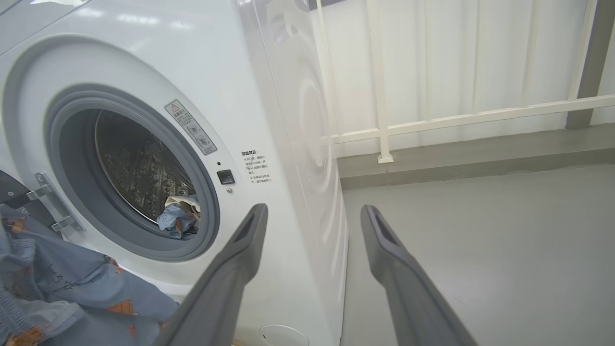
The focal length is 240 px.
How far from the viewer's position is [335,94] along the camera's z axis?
1.159 meters

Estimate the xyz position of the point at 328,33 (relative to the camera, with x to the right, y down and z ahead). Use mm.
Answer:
(101, -715, 1055)

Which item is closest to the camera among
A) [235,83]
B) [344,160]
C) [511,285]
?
[235,83]

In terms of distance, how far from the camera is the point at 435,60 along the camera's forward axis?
1.005 meters

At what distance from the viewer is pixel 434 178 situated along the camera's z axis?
3.518ft

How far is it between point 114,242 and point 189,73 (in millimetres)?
433

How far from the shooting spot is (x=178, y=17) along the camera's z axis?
0.786ft

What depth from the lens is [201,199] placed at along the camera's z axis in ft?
1.238

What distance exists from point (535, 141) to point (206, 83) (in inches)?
54.66

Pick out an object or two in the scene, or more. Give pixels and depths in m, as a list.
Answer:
- held garment (63,288): 0.264 m

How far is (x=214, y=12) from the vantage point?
9.10 inches

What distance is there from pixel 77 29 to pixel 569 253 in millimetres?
1102

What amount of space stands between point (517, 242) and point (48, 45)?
109.9 centimetres

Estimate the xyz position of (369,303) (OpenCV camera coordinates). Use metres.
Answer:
(0.170, 0.300, 0.630)

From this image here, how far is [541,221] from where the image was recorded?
72.0 centimetres

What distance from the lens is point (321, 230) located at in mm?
468

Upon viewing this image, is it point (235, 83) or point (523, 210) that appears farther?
point (523, 210)
